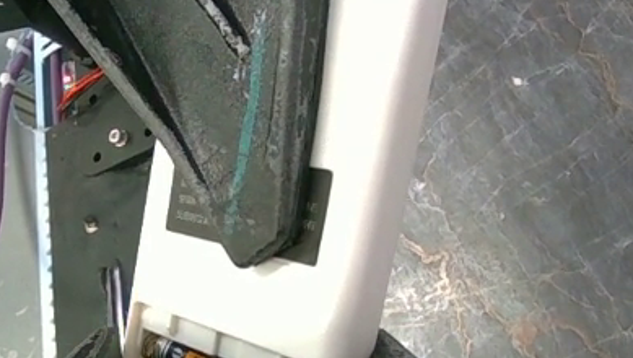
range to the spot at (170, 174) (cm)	14.3
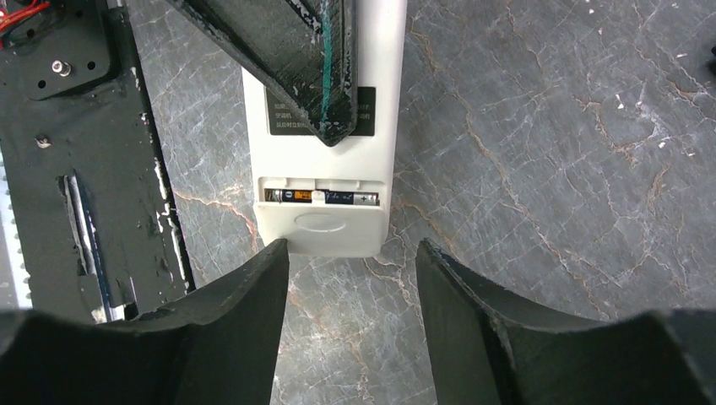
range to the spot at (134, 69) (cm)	25.7
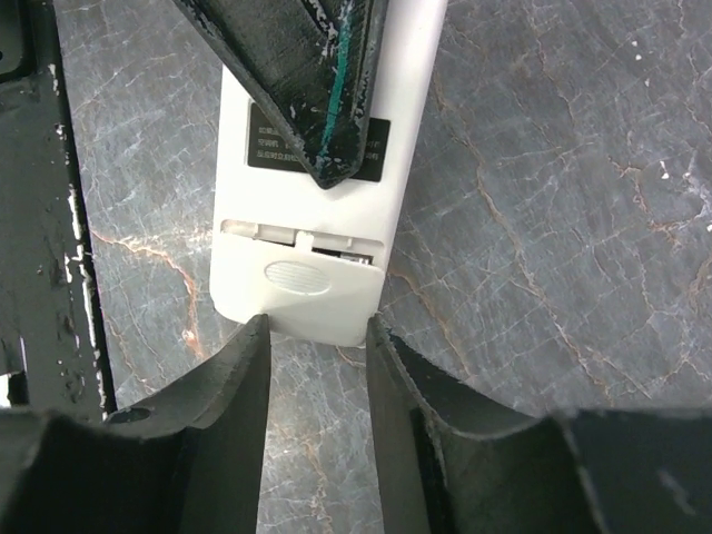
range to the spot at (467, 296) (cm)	23.5
